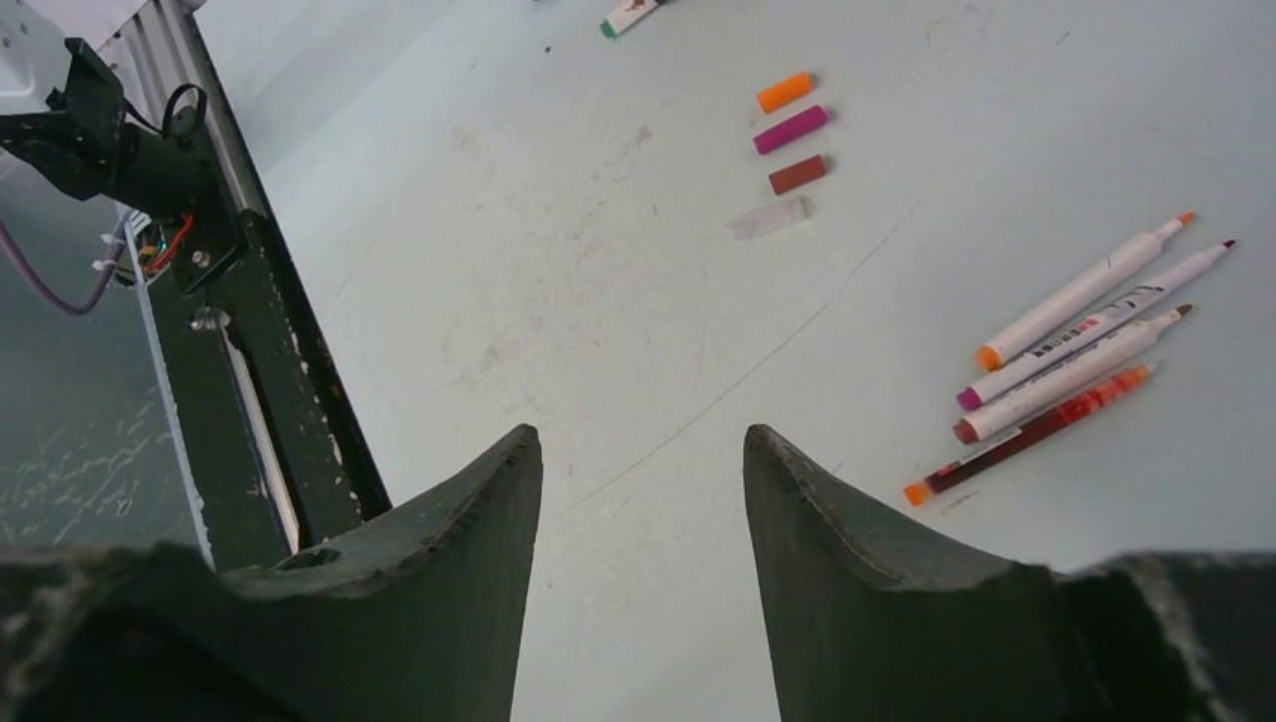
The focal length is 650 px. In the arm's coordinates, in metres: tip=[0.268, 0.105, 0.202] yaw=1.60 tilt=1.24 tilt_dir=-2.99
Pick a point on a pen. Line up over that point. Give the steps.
Pen: pixel (1123, 384)
Spot straight below the gripper: (779, 517)
Offset right in the picture ≈ 0.154 m
Offset up in the picture ≈ 0.049 m
Picture right, in the arm's axes = (cos(yaw), sin(yaw)) = (cos(1.60), sin(1.60)) = (-0.029, 1.000)
Picture up, in the arm's axes = (-sin(yaw), cos(yaw)) = (-1.000, -0.029)
Move = offset right × picture right + offset up × picture up = 0.154 × (-0.029, 1.000) + 0.049 × (-1.000, -0.029) = (-0.053, 0.153) m
Goal = tip + move = (0.268, 0.105) + (-0.053, 0.153) = (0.215, 0.258) m
Length of the move = √((-0.053)² + 0.153²) = 0.162 m
Already lined up (within 0.02 m)? 0.162 ≥ 0.02, so no
